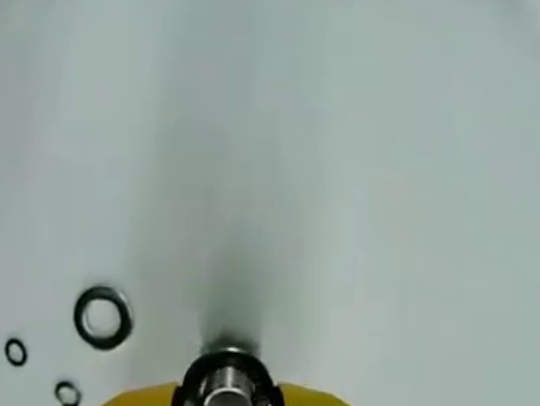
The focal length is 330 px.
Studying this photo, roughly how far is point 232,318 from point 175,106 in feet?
0.398

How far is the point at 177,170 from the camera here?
17.4 cm

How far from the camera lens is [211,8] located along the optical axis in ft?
0.652

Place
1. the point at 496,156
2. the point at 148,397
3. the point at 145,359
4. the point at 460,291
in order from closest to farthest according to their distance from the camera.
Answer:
the point at 148,397, the point at 145,359, the point at 460,291, the point at 496,156

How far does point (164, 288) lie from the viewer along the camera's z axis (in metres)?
0.161

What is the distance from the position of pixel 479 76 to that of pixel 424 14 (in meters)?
0.064

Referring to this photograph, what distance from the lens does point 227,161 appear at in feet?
0.583

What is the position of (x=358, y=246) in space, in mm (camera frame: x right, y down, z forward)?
(48, 22, 176)

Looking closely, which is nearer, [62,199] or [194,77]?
[62,199]

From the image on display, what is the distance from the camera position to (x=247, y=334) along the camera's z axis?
0.528 feet

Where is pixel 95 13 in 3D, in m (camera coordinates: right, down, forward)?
(-0.118, -0.144, 0.192)

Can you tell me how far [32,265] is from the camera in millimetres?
154

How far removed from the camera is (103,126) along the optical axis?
175 mm

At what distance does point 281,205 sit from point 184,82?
9.1 cm

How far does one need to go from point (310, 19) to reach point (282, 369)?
21.7 centimetres

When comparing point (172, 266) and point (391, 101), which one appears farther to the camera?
point (391, 101)

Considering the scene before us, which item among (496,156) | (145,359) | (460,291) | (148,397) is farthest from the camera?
(496,156)

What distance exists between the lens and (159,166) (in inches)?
6.82

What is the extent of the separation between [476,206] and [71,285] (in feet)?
0.821

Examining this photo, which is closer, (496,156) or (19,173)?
(19,173)

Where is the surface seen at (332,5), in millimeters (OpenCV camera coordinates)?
(50, -143, 210)

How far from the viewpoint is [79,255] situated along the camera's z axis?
0.159 m

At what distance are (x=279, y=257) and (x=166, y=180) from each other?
0.072 meters
